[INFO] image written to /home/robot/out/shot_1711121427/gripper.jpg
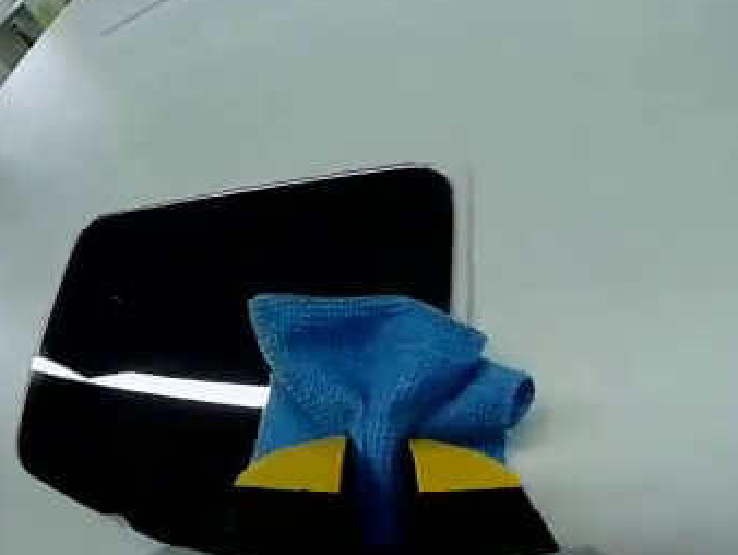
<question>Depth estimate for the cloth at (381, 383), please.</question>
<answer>about 11.4cm</answer>
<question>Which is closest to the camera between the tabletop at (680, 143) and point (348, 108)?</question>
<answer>the tabletop at (680, 143)</answer>
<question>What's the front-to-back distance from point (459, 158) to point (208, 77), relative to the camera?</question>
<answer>about 10.6cm</answer>
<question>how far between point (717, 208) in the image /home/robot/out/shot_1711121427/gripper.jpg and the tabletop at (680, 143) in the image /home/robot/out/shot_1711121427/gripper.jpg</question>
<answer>about 3.4cm</answer>
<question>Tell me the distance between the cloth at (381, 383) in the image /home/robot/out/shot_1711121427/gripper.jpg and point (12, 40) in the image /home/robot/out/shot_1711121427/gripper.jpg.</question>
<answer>about 490.1cm</answer>
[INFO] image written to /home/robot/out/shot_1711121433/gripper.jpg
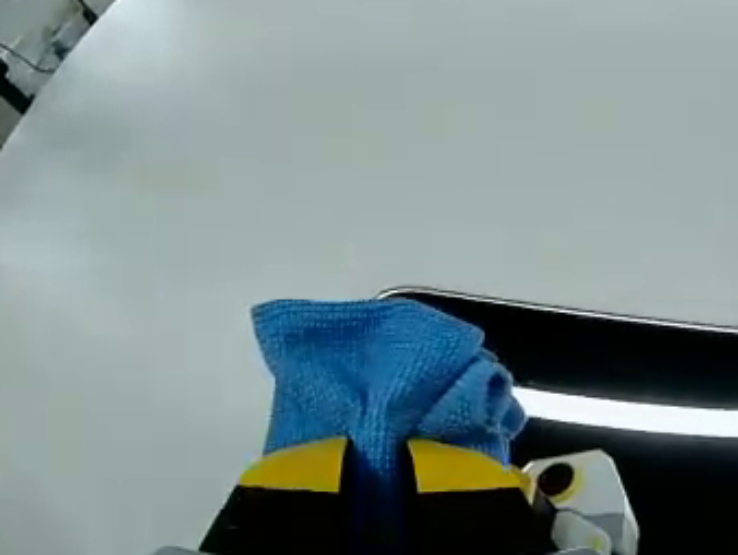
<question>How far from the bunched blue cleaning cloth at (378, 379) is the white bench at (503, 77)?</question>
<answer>about 15.1cm</answer>
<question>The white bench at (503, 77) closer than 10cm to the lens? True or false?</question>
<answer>false</answer>
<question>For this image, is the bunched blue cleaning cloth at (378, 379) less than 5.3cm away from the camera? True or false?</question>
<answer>false</answer>
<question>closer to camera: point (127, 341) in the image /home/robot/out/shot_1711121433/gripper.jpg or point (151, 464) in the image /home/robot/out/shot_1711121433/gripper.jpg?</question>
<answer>point (151, 464) in the image /home/robot/out/shot_1711121433/gripper.jpg</answer>
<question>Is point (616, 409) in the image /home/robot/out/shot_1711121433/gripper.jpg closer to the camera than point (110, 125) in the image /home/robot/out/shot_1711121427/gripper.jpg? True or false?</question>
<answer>true</answer>
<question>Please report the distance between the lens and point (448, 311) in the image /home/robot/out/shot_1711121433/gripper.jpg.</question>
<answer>about 14.8cm</answer>
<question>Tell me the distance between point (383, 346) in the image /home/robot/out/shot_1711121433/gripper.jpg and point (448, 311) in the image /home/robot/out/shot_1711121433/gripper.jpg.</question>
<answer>about 4.3cm</answer>
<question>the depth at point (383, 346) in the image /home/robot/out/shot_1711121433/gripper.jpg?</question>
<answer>about 11.3cm</answer>
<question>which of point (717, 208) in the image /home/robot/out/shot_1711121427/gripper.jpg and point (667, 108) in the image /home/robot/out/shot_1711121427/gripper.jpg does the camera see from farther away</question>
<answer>point (667, 108) in the image /home/robot/out/shot_1711121427/gripper.jpg</answer>
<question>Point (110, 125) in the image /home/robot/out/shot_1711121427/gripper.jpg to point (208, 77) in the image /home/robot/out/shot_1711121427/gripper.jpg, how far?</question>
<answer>about 10.2cm</answer>
